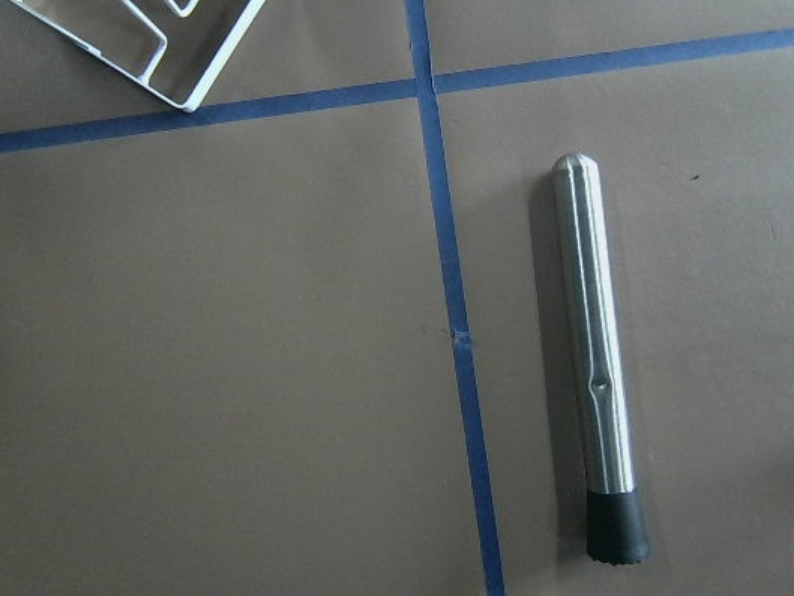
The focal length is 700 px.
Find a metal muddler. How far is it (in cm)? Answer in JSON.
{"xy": [619, 541], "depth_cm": 35.2}
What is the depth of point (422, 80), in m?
0.365
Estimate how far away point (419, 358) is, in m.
0.368
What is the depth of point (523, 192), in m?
0.368
